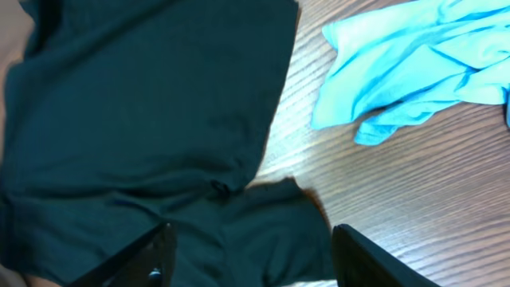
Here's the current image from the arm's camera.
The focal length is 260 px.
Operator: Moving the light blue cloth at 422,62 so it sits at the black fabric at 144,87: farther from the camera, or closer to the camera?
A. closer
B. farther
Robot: B.
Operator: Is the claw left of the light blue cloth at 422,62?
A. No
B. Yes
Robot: B.
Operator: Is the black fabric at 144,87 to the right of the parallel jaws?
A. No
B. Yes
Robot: A.
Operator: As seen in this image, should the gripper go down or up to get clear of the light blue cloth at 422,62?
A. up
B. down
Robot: B.
